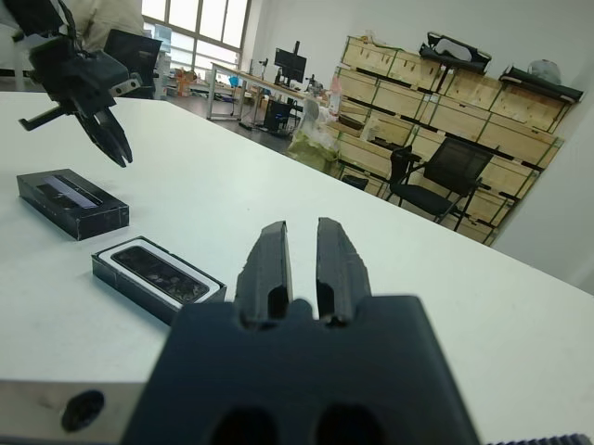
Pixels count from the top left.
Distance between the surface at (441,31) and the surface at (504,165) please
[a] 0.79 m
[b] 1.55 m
b
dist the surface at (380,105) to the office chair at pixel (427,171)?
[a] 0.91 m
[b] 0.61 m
a
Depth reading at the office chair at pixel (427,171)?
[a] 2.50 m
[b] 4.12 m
a
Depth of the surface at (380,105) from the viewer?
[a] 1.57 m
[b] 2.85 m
b
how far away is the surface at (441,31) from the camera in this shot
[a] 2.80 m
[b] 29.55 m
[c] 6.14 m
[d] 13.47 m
a
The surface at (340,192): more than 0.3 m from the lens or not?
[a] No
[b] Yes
b
